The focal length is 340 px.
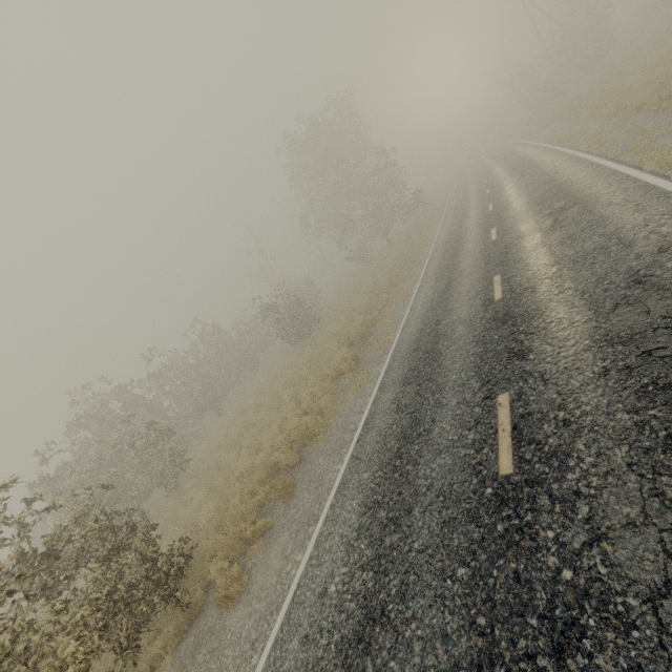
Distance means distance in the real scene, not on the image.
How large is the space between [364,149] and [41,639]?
104 ft

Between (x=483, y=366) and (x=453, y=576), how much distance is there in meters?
3.64

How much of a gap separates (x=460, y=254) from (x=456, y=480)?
10.9 m

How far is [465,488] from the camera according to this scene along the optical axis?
4371mm

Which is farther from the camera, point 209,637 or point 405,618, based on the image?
point 209,637

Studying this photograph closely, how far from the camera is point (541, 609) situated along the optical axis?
2850mm

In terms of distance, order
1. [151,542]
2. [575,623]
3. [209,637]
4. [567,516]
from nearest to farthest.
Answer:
[575,623] < [567,516] < [209,637] < [151,542]

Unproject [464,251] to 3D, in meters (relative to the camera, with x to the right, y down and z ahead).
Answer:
(5.16, -3.39, 13.47)

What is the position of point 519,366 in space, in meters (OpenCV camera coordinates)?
(3.01, 0.51, 5.53)

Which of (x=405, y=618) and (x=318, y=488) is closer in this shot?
(x=405, y=618)

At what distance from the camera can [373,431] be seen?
7430 mm

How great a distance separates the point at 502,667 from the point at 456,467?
7.31ft

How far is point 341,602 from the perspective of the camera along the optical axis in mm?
4402

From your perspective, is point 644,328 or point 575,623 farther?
point 644,328

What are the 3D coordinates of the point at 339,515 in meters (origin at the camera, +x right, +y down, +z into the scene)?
(0.06, 3.16, 5.94)

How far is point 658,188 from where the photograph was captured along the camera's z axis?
7.11 meters

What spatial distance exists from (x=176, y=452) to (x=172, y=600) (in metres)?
9.89

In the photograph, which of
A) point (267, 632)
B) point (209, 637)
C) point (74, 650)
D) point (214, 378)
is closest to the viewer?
point (74, 650)

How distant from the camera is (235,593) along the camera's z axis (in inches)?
254

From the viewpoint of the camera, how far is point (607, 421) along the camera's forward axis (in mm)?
3758

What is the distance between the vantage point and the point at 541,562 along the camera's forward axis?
3.12 m

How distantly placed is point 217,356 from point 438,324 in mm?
21973
